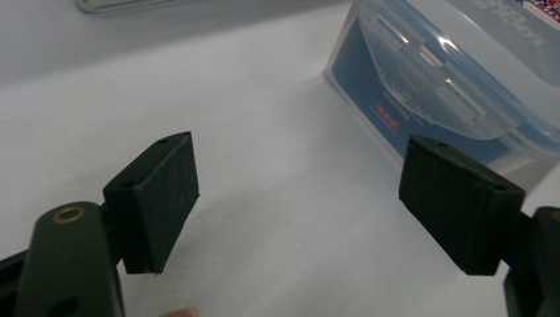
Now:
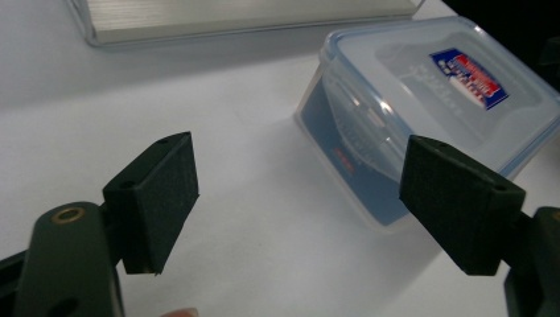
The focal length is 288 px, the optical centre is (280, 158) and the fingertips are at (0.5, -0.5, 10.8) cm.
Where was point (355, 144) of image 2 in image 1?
[403, 95]
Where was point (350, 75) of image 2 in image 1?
[396, 8]
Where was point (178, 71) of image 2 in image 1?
[182, 34]
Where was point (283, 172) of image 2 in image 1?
[312, 137]
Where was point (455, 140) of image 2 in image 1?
[539, 75]
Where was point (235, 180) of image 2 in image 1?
[253, 151]
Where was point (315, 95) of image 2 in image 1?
[349, 41]
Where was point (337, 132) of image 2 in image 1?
[379, 83]
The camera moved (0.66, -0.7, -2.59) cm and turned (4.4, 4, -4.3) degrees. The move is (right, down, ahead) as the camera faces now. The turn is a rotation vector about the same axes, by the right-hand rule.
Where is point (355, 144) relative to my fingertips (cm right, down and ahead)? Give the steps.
Same point in image 1: (403, 95)
Lens distortion: small
Corrected for the turn = (403, 95) rotated by (-4.4, -4, 4.3) degrees = (382, 127)
Disparity in x = 382 - 355 = 27 px
Pixels from centre = 382 - 280 = 102 px
Depth = (focal length × move right - pixels from centre × move ahead) / disparity = (288 × 0.66 - 102 × (-2.59)) / 27 = (190.08 - (-264.18)) / 27 = 454.26 / 27 = 16.8 cm
Right of the camera = (x - centre x) × depth / focal length = (355 - 280) × 16.8 / 288 = 4.4 cm
Down from the camera = (y - centre y) × depth / focal length = (144 - 158) × 16.8 / 288 = -0.8 cm
From the fingertips = (right, down, depth) - fingertips = (4.4, -0.8, 16.8) - (0.5, -0.5, 10.8) = (3.9, -0.3, 6.0) cm
Between the fingers? no
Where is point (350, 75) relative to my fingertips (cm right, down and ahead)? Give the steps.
Same point in image 1: (396, 8)
Lens distortion: small
Corrected for the turn = (396, 8) rotated by (-4.4, -4, 4.3) degrees = (379, 46)
Disparity in x = 379 - 350 = 29 px
Pixels from centre = 379 - 280 = 99 px
Depth = (focal length × move right - pixels from centre × move ahead) / disparity = (288 × 0.66 - 99 × (-2.59)) / 29 = (190.08 - (-256.41)) / 29 = 446.49 / 29 = 15.4 cm
Right of the camera = (x - centre x) × depth / focal length = (350 - 280) × 15.4 / 288 = 3.7 cm
Down from the camera = (y - centre y) × depth / focal length = (75 - 158) × 15.4 / 288 = -4.4 cm
From the fingertips = (right, down, depth) - fingertips = (3.7, -4.4, 15.4) - (0.5, -0.5, 10.8) = (3.2, -3.9, 4.6) cm
Between the fingers? no
